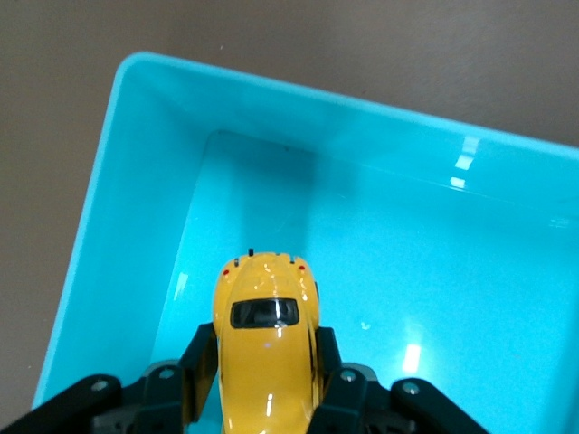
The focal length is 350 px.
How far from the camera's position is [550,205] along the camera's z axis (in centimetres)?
22.9

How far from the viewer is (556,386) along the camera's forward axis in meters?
0.235

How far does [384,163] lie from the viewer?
241 mm

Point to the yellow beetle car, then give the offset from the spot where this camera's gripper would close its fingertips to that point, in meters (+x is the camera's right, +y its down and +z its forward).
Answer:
(266, 339), offset (0.001, -0.014, -0.031)

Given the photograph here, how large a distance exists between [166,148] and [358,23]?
167mm

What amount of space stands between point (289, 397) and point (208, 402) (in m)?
0.156

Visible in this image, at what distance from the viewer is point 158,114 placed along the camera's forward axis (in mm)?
212

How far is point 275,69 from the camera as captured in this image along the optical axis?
0.265 metres

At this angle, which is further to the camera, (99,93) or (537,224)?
(99,93)

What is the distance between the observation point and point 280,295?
0.138m

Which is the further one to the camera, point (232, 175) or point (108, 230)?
point (232, 175)

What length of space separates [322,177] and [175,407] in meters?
0.192

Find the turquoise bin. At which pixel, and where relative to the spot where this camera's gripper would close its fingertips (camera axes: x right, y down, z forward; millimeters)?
[136,190], offset (-82, -77, 44)

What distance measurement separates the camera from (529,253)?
23.8cm

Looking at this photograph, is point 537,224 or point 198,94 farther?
point 537,224

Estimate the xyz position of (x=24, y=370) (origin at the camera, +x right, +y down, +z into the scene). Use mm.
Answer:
(-226, 128, 293)

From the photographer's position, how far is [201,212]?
271mm

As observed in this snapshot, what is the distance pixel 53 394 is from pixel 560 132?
0.348 meters

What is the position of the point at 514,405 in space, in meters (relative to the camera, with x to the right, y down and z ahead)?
(0.153, 0.129, 0.238)
